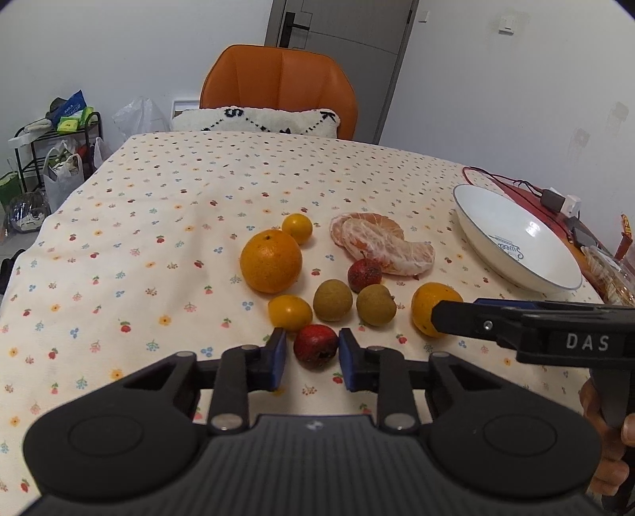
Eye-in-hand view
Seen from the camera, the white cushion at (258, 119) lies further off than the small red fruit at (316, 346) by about 54.5 cm.
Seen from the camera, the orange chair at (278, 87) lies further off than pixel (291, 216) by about 55.3 cm.
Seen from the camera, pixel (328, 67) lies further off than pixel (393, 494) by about 74.2 cm.
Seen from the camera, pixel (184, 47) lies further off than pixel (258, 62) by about 49.8 cm.
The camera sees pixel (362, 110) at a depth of 176.3 cm.
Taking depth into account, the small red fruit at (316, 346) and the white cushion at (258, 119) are 70.6 cm apart.
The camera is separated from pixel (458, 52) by 108.2 cm.
